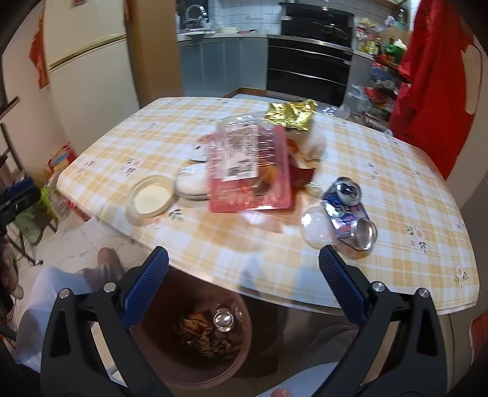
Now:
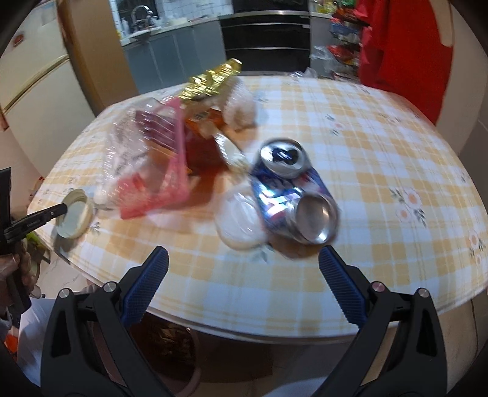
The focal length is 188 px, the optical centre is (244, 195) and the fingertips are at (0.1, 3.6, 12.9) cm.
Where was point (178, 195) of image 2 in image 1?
[280, 204]
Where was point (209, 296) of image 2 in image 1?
[298, 279]
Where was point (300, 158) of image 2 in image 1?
[357, 194]
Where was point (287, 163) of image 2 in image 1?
[351, 196]
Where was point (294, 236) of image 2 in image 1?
[354, 244]
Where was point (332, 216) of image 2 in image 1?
[373, 235]
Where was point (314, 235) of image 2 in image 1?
[364, 245]
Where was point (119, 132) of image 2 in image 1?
[234, 139]
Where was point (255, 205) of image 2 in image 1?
[326, 220]
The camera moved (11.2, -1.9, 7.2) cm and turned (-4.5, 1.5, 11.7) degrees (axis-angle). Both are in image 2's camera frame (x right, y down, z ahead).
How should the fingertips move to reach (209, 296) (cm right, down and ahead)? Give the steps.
In image 1: (298, 279)
Lens distortion: too large to triangulate
Depth by eye ≈ 15.2 cm
Right of the camera ≈ -3.2 cm
Down from the camera ≈ 9.2 cm
From the fingertips = (right, down, depth) − fingertips = (-3.2, 9.2, 15.2) − (0.1, 3.6, 12.9) = (-3.3, 5.6, 2.3) cm
Would the fingertips close on that exact spot? no
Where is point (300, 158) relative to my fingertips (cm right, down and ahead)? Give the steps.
In image 1: (357, 194)
Lens distortion: too large to triangulate
Depth by eye ≈ 20.1 cm
Right of the camera ≈ 6.2 cm
Down from the camera ≈ -4.1 cm
From the fingertips = (right, down, depth) − fingertips = (6.2, -4.1, 20.1) − (0.1, 3.6, 12.9) = (6.1, -7.7, 7.2) cm
Would the fingertips close on that exact spot? no
